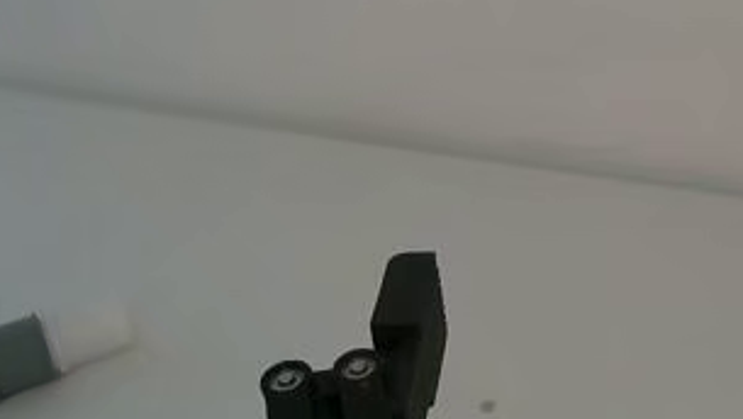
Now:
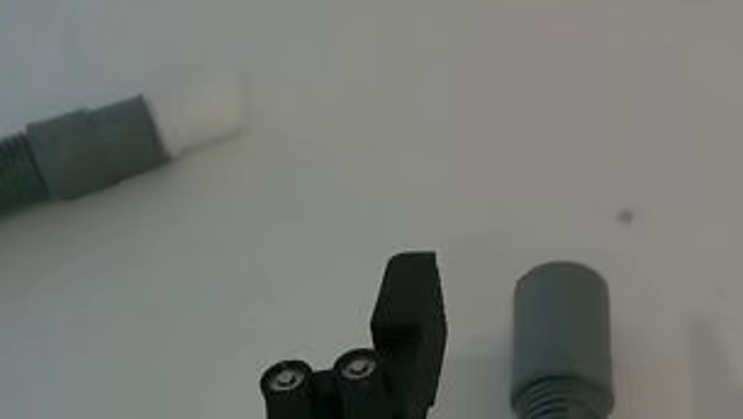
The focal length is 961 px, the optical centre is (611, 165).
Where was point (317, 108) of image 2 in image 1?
[204, 323]
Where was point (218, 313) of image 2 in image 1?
out of view
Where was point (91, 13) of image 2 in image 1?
out of view
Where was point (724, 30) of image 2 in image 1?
[584, 240]
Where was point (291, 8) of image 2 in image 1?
[185, 234]
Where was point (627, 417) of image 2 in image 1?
out of view
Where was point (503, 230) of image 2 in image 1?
out of view
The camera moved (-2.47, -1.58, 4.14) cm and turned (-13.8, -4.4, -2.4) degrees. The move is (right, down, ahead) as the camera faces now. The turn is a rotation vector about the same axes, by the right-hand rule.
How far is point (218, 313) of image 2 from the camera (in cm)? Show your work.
Match in image 1: out of view, so can't triangulate
Estimated depth ≈ 29.1 cm
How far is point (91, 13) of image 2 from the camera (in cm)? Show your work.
Match in image 1: out of view, so can't triangulate
Estimated depth ≈ 38.7 cm
